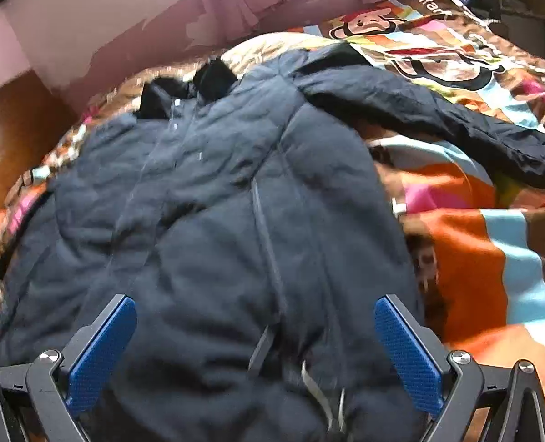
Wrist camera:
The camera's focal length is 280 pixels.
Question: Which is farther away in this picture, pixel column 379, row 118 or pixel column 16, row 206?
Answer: pixel column 16, row 206

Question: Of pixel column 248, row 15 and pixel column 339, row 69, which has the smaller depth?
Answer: pixel column 339, row 69

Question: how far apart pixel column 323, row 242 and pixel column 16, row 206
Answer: 904 mm

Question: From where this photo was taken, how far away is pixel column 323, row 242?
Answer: 211 mm

